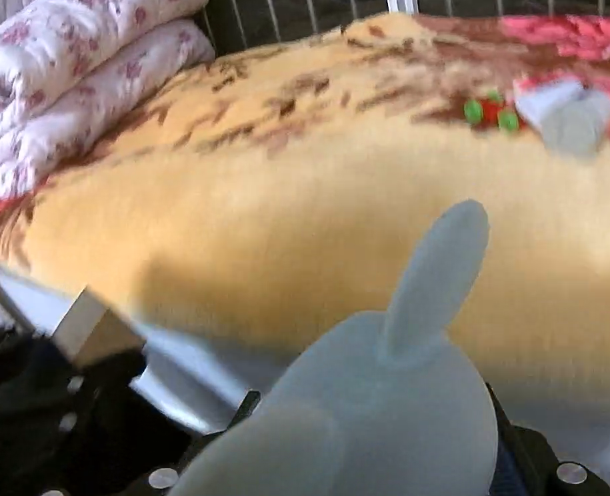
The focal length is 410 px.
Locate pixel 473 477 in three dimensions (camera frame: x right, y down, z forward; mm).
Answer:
(34, 48, 71)

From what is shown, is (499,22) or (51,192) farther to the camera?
(499,22)

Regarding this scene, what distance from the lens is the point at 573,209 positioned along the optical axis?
19.1 cm

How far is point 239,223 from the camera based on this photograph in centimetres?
26.2

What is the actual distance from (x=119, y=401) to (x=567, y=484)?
190 millimetres

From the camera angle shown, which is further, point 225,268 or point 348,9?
point 348,9

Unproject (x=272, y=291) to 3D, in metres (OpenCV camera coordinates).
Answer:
(-0.018, 0.023, 0.219)

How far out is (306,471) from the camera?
0.193 ft

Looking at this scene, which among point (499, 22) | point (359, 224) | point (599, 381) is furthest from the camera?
point (499, 22)

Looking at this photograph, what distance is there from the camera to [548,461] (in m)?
0.071

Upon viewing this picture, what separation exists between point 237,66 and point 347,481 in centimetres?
78.3

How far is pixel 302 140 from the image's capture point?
0.392 meters

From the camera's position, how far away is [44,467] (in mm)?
118

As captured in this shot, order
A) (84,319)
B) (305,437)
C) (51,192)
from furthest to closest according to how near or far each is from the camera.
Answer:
(51,192), (84,319), (305,437)

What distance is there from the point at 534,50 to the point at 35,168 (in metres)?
0.763

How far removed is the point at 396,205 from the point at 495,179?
71 millimetres

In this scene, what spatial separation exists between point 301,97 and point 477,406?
0.469m

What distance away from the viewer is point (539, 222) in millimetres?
190

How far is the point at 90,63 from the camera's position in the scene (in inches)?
23.27

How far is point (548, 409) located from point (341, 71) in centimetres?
50.3

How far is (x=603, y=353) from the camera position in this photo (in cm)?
13.5

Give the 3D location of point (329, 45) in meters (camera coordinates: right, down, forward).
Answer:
(0.031, -0.367, 0.676)

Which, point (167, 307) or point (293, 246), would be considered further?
point (167, 307)
